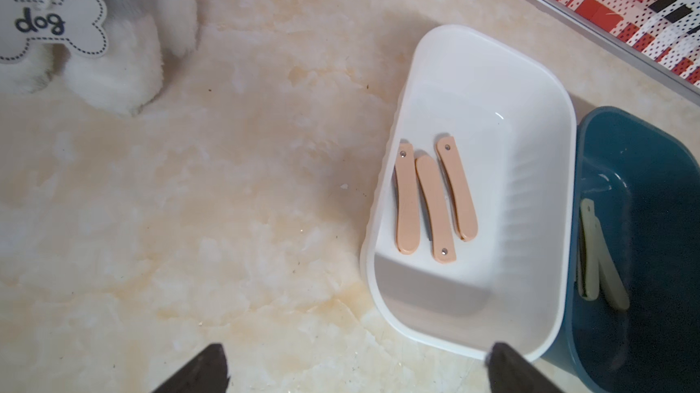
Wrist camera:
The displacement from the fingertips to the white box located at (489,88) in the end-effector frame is 13.8 centimeters right, 5.9 centimeters up and 24.0 centimeters forward.
